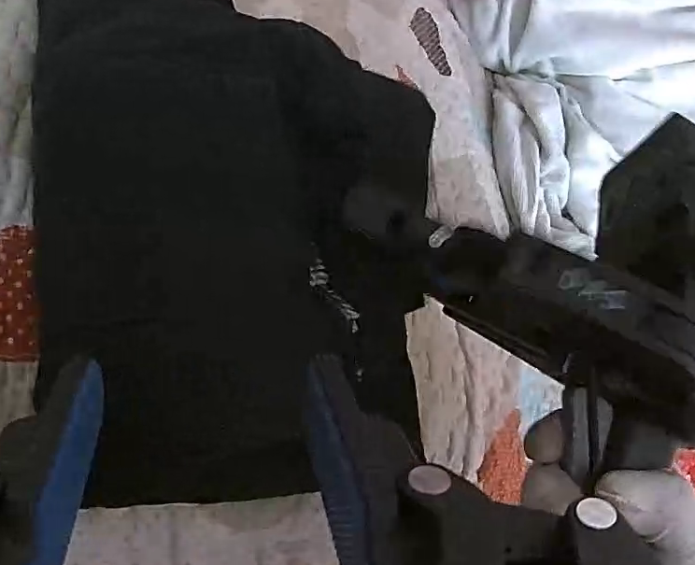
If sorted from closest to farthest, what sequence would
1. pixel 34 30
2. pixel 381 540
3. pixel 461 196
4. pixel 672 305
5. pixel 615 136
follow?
pixel 381 540, pixel 672 305, pixel 34 30, pixel 461 196, pixel 615 136

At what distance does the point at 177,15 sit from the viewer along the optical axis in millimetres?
202

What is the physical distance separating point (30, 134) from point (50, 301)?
0.072m

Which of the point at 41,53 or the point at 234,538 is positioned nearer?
the point at 41,53

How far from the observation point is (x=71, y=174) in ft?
0.542

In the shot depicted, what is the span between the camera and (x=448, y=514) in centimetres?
7.7

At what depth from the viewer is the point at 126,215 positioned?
17.0 cm

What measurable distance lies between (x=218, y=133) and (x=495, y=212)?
1.332 ft

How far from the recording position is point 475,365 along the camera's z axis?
41.2cm

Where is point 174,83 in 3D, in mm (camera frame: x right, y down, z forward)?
(-60, -71, 189)

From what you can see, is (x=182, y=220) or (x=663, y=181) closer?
(x=182, y=220)

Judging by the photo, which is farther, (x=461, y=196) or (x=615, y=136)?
(x=615, y=136)

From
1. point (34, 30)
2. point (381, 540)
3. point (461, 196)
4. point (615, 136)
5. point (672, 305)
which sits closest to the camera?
point (381, 540)

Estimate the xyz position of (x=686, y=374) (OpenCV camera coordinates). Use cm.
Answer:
(10.8, 3.1, 15.6)

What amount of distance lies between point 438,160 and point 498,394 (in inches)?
7.91

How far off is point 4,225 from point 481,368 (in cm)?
34.3

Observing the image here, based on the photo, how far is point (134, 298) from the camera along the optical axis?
0.166 meters

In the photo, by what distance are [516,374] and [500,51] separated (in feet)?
1.322

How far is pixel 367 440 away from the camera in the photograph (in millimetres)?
95

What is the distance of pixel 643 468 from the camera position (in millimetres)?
193

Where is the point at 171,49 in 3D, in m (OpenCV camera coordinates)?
(-0.063, -0.087, 0.193)

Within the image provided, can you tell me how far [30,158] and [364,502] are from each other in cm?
17.0

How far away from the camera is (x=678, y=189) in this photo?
0.653ft
